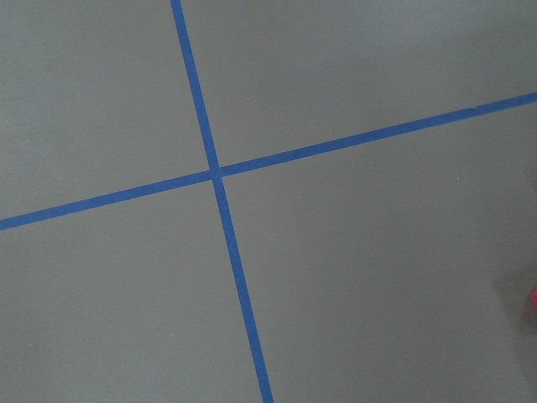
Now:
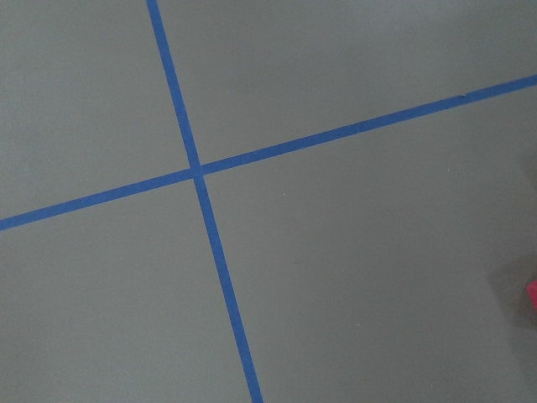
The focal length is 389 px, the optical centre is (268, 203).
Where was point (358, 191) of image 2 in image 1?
[370, 196]
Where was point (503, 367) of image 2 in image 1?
[507, 372]
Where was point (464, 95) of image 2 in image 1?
[474, 108]
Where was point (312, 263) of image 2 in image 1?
[324, 265]
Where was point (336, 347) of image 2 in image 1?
[345, 347]
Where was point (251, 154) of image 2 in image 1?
[268, 159]
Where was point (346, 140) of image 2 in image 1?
[360, 148]
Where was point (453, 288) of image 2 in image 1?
[460, 293]
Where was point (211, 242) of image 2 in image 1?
[227, 241]
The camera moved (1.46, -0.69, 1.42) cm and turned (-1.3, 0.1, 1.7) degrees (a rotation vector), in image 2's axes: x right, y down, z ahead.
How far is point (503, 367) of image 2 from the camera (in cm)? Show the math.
Same point in image 1: (507, 372)
Lens distortion: small
Without the rotation = (507, 372) rotated by (1.3, -0.1, -1.7) degrees = (509, 354)
Disparity in y = 354 - 367 = -13 px
Pixels from centre = 354 - 203 = 151 px
Depth = (focal length · move down - pixels from centre · move ahead) / disparity = (389 · (-0.69) - 151 · 1.42) / (-13) = (-268.41 - 214.42) / (-13) = -482.83 / (-13) = 37.1 cm
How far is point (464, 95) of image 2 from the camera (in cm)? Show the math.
Same point in image 1: (474, 108)
Lens distortion: small
Without the rotation = (474, 108) rotated by (1.3, -0.1, -1.7) degrees = (471, 93)
Disparity in x = 471 - 464 = 7 px, too small to triangulate
Estimated depth ≈ 38.0 cm
